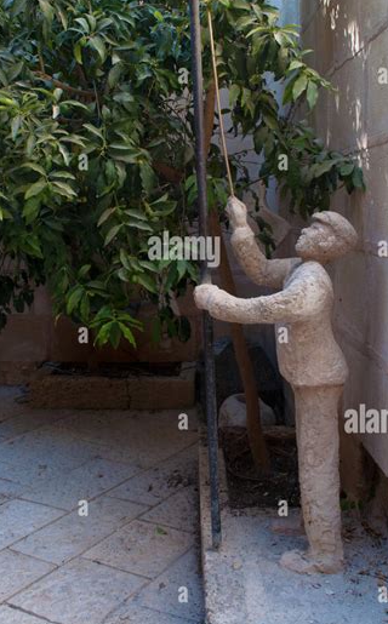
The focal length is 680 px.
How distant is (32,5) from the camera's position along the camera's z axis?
3171 millimetres

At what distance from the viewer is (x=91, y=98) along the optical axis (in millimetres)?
3565

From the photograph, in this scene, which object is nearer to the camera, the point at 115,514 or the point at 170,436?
the point at 115,514

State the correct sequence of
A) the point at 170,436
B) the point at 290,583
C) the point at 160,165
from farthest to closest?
the point at 170,436 > the point at 160,165 > the point at 290,583

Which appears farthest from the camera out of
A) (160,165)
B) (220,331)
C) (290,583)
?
(220,331)

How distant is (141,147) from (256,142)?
0.60 m

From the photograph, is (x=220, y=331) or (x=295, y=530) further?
(x=220, y=331)

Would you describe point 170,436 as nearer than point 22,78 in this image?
No

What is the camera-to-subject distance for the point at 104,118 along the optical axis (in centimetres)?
321

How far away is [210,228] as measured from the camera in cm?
385

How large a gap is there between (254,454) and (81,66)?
250 centimetres

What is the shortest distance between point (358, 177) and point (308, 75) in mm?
556

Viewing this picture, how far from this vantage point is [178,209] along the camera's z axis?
3.91 meters

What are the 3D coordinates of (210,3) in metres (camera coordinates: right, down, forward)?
(0.08, -1.49, 3.22)

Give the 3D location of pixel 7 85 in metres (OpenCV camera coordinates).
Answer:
(-0.86, -1.04, 3.09)

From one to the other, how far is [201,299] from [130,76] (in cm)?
126

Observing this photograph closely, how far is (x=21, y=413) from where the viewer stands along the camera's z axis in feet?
19.9

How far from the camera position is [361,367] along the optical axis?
3571mm

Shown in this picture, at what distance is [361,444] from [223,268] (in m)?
1.24

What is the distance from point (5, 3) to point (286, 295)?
6.46 feet

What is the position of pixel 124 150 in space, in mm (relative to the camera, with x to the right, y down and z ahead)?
(-326, -754, 3157)

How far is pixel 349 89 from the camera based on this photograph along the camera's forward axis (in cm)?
373

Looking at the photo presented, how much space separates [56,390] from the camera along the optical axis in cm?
614
